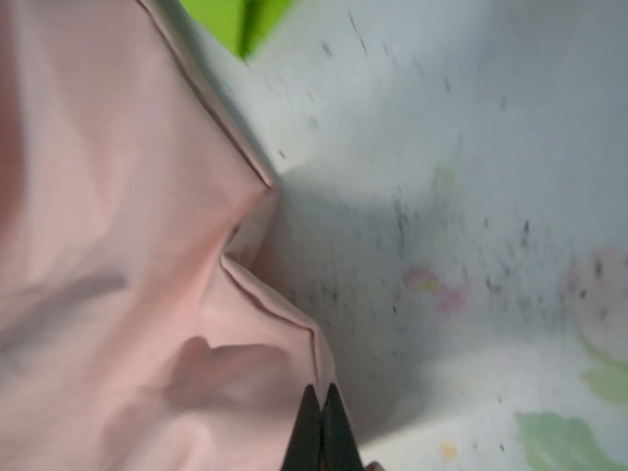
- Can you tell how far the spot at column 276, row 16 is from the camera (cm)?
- approx. 13.1 cm
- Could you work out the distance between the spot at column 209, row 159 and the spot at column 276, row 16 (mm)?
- approx. 72 mm
